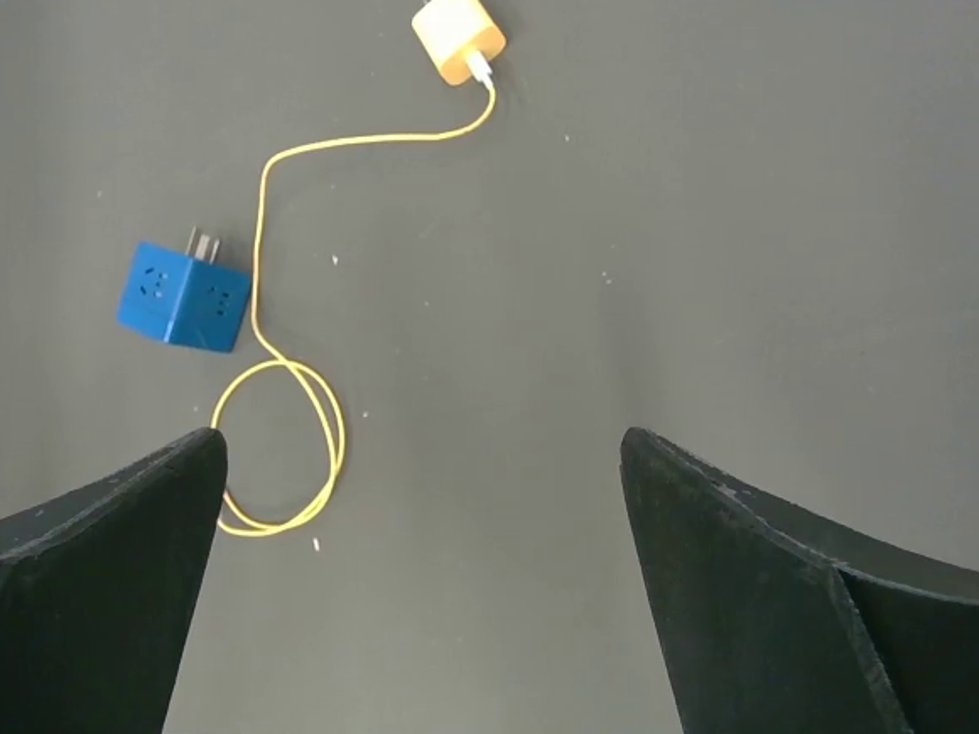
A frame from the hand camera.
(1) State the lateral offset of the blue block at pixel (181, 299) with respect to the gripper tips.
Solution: 161 mm left
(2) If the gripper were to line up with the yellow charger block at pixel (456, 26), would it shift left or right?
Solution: right
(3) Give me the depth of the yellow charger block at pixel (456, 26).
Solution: around 391 mm
